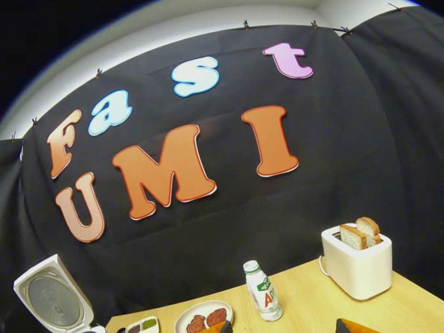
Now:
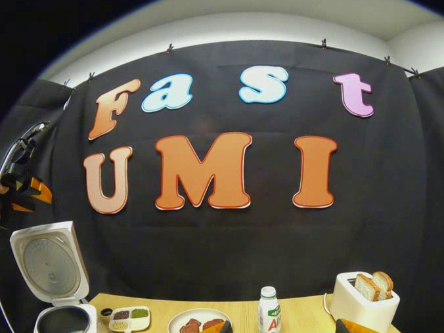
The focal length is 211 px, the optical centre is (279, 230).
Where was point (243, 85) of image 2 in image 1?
[176, 83]
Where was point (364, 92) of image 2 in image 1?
[297, 56]
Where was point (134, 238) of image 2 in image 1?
[123, 254]
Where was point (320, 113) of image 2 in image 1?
[259, 85]
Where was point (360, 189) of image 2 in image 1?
[321, 146]
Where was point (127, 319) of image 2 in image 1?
[139, 332]
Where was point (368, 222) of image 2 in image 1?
[341, 176]
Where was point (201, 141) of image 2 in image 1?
[153, 144]
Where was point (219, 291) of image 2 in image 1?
[217, 281]
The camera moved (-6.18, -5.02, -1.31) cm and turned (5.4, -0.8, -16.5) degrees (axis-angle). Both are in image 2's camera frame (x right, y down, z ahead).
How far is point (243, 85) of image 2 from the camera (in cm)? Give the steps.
Match in image 1: (176, 83)
Lens distortion: too large to triangulate
Depth by eye: about 64.2 cm
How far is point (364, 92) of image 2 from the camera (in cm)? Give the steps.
Match in image 1: (297, 56)
Lens distortion: too large to triangulate
Depth by eye: about 70.5 cm
